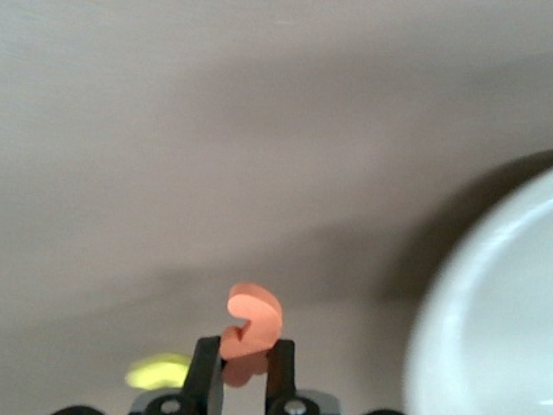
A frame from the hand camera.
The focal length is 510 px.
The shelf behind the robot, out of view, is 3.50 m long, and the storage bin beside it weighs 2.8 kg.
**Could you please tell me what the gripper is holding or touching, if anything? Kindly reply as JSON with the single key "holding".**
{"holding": "an orange piece shaped like the number 2"}

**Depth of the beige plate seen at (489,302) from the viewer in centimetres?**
~22.6 cm

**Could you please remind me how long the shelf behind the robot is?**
The shelf behind the robot is 3.50 m long.

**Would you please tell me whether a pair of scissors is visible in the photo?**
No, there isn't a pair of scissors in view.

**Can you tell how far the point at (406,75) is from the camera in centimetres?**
~19.9 cm

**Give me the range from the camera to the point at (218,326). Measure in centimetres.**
~23.1 cm

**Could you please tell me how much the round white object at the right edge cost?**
I'm sorry, but I can't tell its price from the photo.

